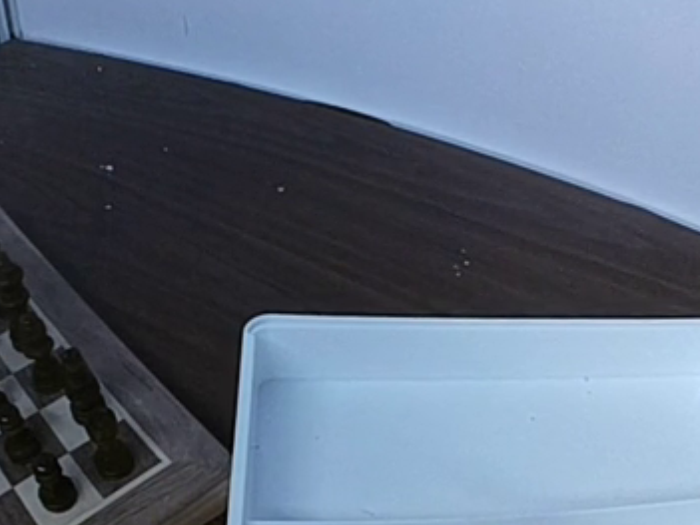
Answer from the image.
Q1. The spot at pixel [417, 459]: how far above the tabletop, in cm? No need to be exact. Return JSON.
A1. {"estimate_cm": 0}

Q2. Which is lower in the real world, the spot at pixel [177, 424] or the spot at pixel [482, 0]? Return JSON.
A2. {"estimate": "spot at pixel [177, 424]"}

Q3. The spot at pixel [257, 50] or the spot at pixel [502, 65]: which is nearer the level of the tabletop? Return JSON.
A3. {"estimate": "spot at pixel [257, 50]"}

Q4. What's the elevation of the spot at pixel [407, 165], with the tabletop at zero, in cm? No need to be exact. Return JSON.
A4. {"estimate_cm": 0}

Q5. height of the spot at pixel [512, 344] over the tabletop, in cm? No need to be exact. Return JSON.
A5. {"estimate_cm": 3}

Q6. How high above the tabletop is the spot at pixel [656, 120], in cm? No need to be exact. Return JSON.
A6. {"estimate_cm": 6}

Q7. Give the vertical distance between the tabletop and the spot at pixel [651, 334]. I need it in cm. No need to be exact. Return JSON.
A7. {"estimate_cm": 3}

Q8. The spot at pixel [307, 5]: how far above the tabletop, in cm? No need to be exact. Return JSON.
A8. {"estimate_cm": 8}

